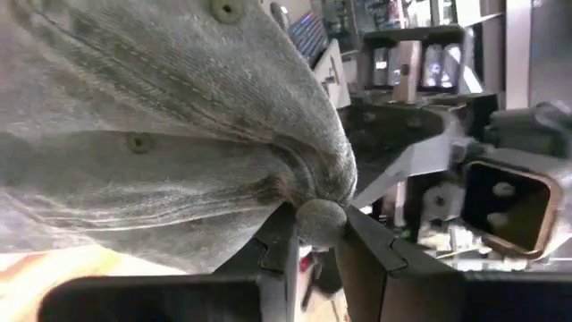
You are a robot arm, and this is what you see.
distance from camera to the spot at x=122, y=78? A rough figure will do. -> Approximately 4 inches.
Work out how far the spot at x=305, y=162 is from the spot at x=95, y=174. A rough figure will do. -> Approximately 3 inches.
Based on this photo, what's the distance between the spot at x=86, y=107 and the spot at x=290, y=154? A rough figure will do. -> Approximately 3 inches.
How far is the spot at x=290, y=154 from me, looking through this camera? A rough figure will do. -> Approximately 4 inches.
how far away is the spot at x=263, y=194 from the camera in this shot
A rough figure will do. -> Approximately 4 inches.
